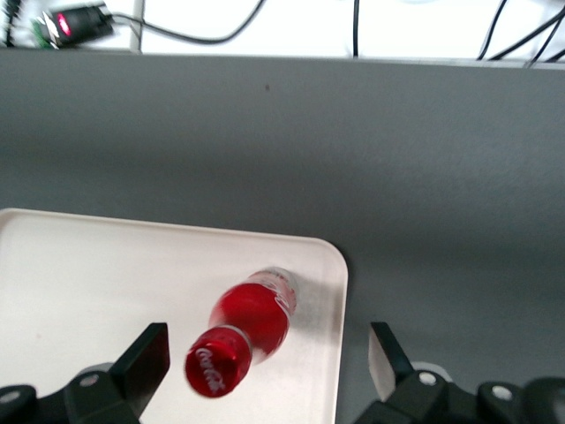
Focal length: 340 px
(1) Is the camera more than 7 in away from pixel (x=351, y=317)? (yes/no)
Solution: yes
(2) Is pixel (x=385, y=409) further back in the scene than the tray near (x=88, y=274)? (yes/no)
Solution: no
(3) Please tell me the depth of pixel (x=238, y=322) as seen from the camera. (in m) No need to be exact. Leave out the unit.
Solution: 0.20
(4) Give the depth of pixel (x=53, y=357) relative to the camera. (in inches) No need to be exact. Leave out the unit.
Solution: 14
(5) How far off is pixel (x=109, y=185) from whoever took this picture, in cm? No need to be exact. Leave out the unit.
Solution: 36
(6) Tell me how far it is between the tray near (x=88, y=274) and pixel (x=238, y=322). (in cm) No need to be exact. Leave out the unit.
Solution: 23
